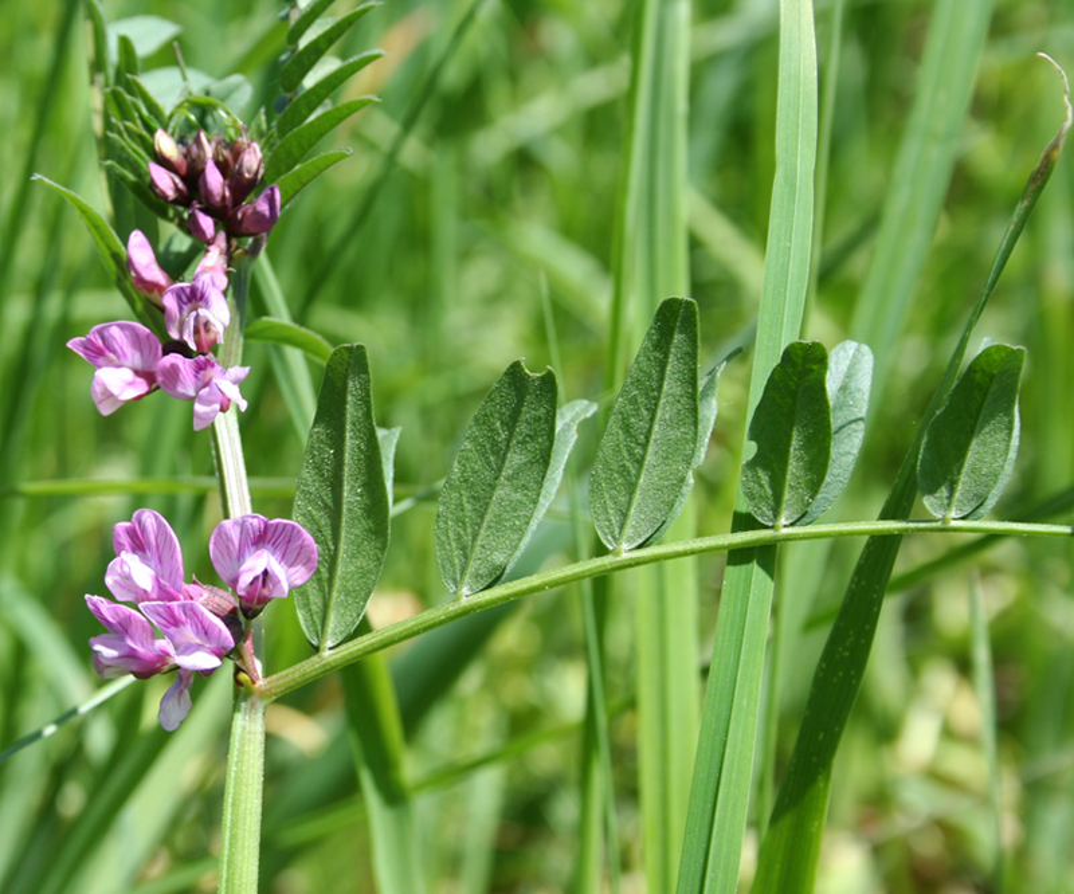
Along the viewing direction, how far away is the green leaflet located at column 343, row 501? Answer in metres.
0.120 metres
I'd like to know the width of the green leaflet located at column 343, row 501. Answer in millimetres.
7 millimetres
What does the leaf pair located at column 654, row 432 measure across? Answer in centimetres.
0.8 centimetres
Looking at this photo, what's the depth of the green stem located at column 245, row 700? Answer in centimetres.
11.6 centimetres
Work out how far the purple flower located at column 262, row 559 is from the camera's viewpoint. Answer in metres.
0.113 metres
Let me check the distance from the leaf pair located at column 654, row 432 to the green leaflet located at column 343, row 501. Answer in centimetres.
2.6 centimetres
